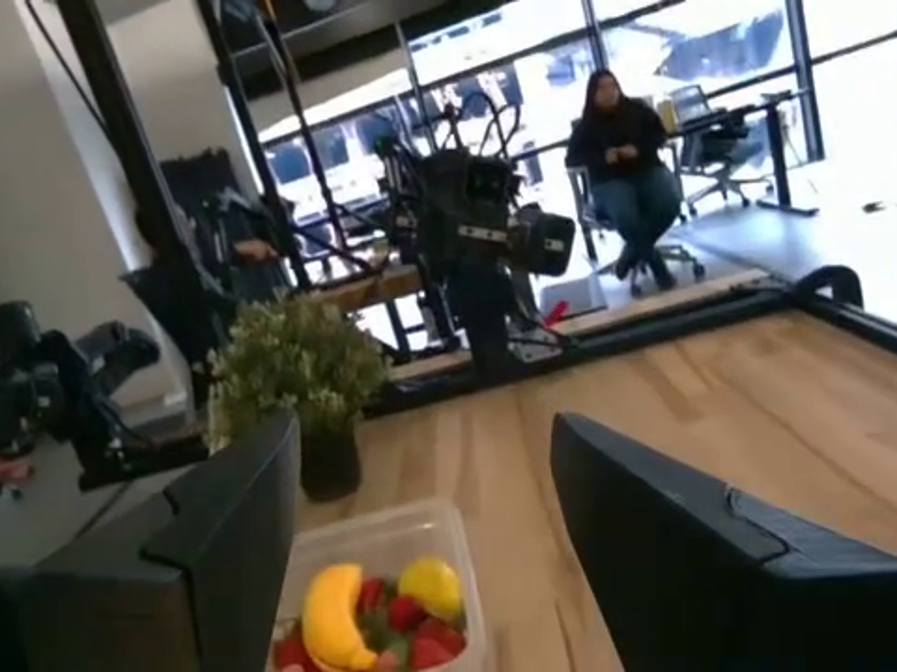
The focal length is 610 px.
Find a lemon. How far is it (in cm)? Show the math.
Position in the image: (430, 585)
Edge pixels: (423, 606), (449, 567)
Apparent size = √((449 − 423)² + (606 − 567)²) = 47 px
Real size ≈ 3.1 cm
Distance from the camera = focal length × real size ÷ apparent size = 610 × 3.1 ÷ 47 = 40.2 cm
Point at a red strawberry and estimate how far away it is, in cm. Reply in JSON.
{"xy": [406, 613], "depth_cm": 40.1}
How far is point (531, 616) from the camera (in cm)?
40.7
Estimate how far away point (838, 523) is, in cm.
39.9
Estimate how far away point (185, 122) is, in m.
4.021
